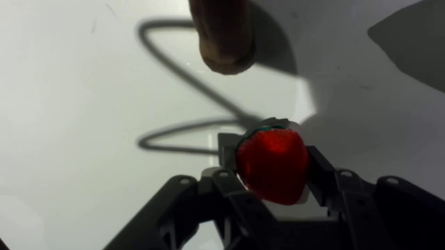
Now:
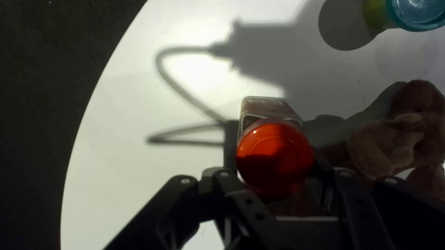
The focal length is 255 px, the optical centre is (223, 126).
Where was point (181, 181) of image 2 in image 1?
on the gripper
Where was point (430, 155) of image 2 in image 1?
out of view
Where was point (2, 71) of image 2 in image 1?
out of view
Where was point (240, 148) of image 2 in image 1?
moved
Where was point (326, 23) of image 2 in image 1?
out of view
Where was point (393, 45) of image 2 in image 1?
out of view
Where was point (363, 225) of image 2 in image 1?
on the gripper
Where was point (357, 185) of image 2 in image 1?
on the gripper
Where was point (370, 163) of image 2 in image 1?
out of view
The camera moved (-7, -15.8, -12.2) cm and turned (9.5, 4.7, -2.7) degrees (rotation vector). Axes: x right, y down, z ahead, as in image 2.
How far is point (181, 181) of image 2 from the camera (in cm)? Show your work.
Match in image 1: it moves with the camera, so can't triangulate
Estimated depth ≈ 11.6 cm
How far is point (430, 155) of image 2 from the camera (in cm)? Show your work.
Match in image 1: out of view, so can't triangulate
Estimated depth ≈ 18.9 cm
